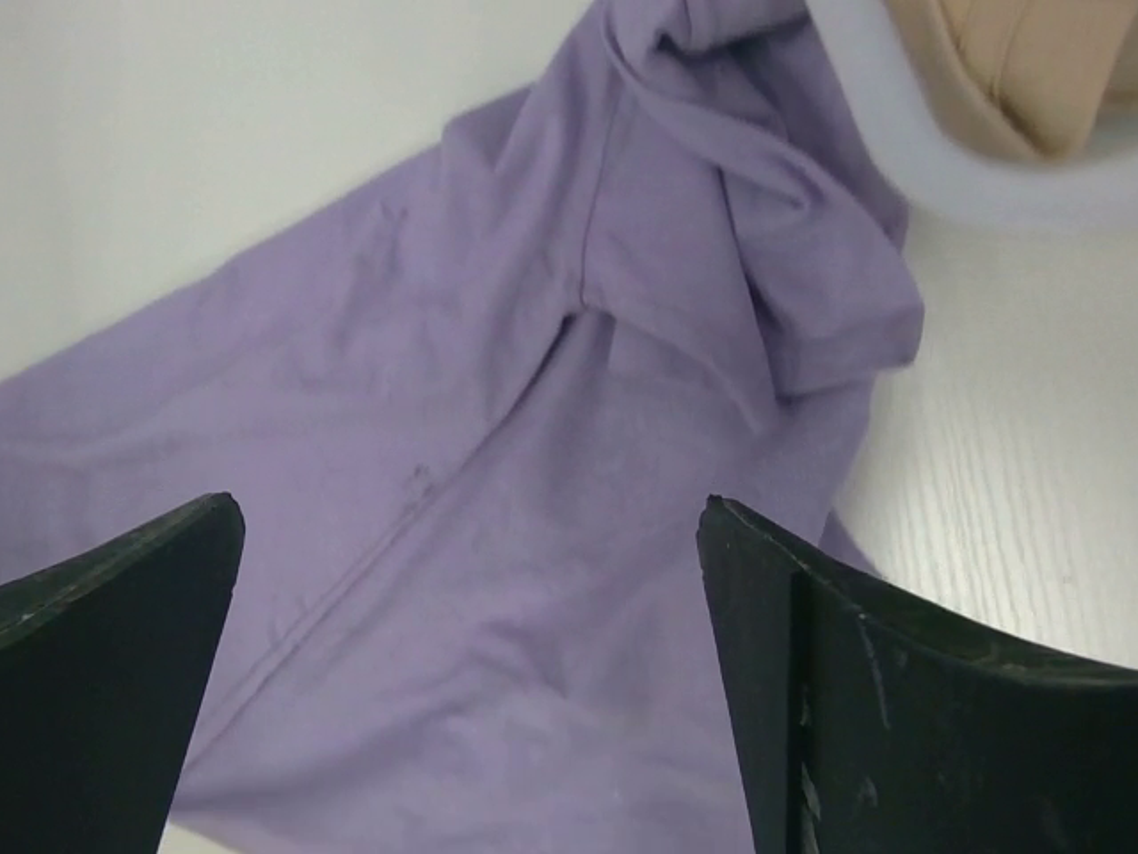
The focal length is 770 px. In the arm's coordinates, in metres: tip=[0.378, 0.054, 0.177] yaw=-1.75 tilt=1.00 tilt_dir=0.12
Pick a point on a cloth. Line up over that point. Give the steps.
Cloth: at (568, 337)
Spot straight below the gripper: (653, 491)
Offset right in the image ≈ -0.033 m
Offset up in the image ≈ 0.062 m
Image right, in the arm's axes = (cos(yaw), sin(yaw)) = (cos(-1.75), sin(-1.75)) = (-0.178, -0.984)
Image up, in the arm's axes = (-sin(yaw), cos(yaw)) = (0.984, -0.178)
Move = offset right · image right + offset up · image up = -0.033 · (-0.178, -0.984) + 0.062 · (0.984, -0.178) = (0.067, 0.021) m
New position = tip + move = (0.378, 0.054) + (0.067, 0.021) = (0.445, 0.075) m
Distance to move = √(0.067² + 0.021²) = 0.070 m
Already lined up (within 0.02 m)? 0.070 ≥ 0.02, so no
